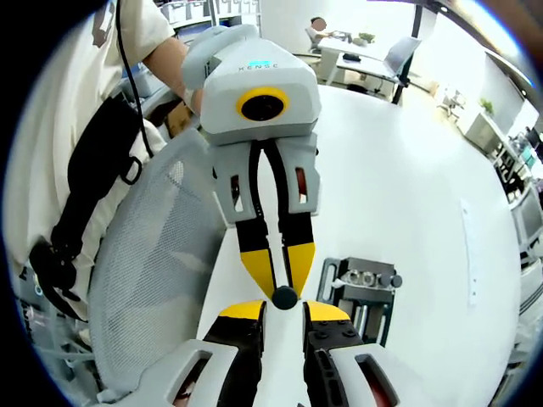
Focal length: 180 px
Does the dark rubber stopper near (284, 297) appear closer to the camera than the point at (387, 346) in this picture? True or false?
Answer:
True
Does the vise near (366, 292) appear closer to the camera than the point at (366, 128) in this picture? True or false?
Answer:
True
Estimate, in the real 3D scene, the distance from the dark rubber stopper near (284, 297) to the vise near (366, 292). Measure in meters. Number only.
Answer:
0.164
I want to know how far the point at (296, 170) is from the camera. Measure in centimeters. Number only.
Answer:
13.1
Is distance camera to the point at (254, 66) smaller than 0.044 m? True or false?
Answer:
False
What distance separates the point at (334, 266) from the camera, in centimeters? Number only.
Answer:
27.8
